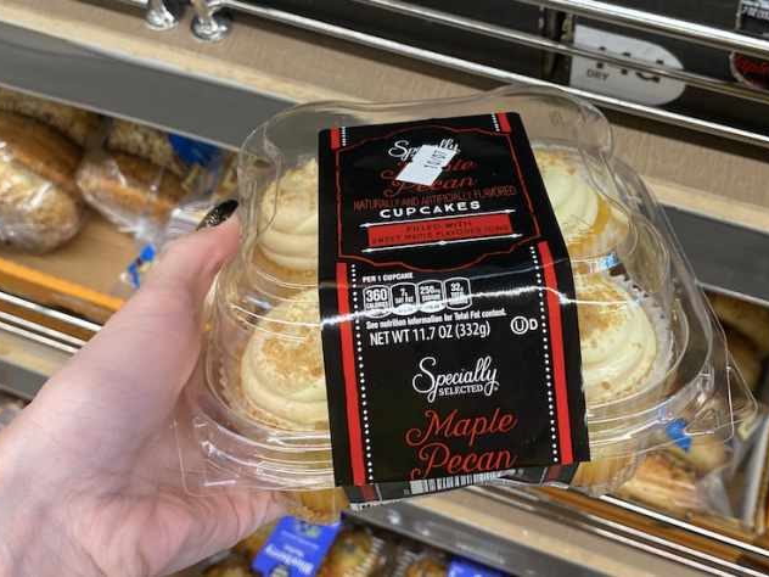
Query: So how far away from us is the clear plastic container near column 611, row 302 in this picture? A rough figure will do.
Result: ~30 centimeters
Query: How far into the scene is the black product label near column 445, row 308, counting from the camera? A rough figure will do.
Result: ~27 centimeters
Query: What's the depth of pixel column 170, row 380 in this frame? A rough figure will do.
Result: ~34 centimeters
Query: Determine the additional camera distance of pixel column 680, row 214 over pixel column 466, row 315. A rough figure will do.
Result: ~7 centimeters
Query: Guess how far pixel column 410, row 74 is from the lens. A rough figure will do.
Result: ~39 centimeters
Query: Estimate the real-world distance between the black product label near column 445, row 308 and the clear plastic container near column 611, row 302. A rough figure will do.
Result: ~6 centimeters
